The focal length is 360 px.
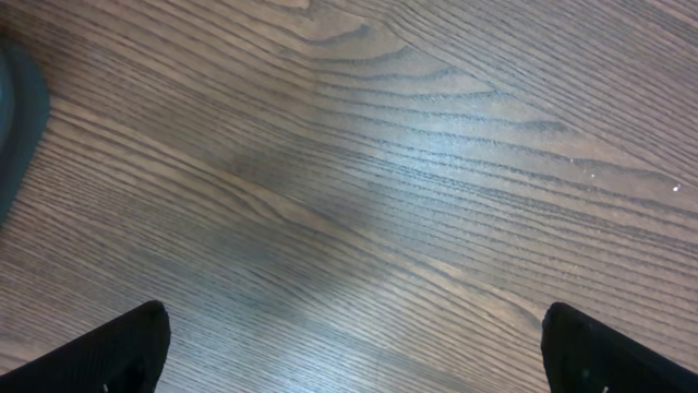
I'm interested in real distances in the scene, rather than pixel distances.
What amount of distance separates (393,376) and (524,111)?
20.3cm

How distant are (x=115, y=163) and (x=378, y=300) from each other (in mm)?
196

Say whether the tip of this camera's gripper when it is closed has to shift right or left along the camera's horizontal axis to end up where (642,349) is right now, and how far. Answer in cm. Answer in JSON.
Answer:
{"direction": "right", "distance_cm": 5.3}

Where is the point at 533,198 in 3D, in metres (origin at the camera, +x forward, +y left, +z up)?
(0.239, -0.123, 0.000)

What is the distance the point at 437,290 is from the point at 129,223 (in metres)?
0.212

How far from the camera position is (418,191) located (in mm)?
236

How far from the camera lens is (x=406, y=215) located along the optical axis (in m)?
0.238

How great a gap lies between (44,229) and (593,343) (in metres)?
0.298

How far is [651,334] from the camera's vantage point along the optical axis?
0.836 ft

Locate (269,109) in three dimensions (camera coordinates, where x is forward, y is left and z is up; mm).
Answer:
(226, 53, 56)

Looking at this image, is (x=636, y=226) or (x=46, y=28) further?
(x=636, y=226)

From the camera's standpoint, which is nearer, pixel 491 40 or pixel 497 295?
pixel 491 40

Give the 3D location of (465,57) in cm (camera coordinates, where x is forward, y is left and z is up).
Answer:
(22.6, -7.3, 9.0)

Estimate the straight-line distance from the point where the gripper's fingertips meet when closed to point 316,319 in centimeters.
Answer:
16.0

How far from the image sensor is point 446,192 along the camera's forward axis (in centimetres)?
23.7

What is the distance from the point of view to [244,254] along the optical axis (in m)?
0.237

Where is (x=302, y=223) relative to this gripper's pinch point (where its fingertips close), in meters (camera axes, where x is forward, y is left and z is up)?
(0.141, 0.032, 0.017)

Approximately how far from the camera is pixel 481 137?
23.3 cm

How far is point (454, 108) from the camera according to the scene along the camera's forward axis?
23.0cm

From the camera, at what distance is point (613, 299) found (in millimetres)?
250

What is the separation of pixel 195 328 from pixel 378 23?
23.6cm

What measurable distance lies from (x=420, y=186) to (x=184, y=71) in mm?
168

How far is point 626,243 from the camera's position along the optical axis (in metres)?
0.245

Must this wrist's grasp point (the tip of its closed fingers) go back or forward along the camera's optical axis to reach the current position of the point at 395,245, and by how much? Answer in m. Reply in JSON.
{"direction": "forward", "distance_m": 0.145}
